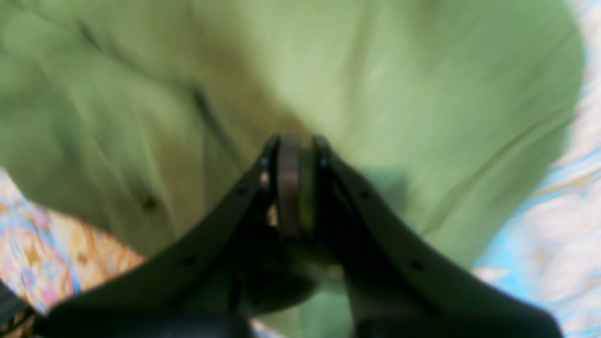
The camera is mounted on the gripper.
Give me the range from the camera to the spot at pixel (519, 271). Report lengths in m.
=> 0.151
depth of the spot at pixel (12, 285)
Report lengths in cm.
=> 17.1
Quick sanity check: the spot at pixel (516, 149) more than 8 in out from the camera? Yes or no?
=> no
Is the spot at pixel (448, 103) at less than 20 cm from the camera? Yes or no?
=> yes
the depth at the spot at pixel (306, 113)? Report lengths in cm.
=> 14.2
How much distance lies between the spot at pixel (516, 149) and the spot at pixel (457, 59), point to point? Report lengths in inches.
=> 2.4
